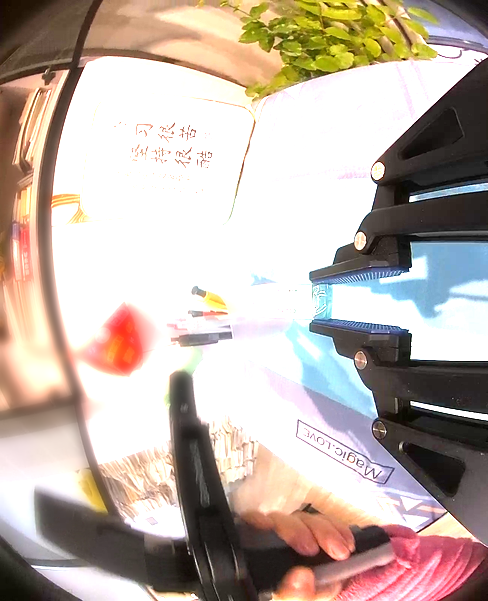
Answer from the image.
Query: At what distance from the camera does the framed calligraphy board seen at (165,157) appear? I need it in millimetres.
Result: Roughly 260 millimeters
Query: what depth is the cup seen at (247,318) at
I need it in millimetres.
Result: Roughly 234 millimeters
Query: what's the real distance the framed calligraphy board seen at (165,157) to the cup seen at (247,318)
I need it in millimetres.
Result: Roughly 251 millimeters
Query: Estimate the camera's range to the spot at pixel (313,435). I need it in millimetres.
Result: Roughly 287 millimeters
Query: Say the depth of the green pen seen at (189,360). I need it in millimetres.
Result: Roughly 174 millimeters
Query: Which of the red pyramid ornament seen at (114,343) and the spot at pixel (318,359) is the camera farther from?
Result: The red pyramid ornament seen at (114,343)
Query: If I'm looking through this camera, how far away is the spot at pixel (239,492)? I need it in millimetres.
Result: Roughly 1823 millimeters
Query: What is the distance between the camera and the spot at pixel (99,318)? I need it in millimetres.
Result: Roughly 528 millimeters
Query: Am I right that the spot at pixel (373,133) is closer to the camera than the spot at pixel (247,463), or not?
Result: Yes
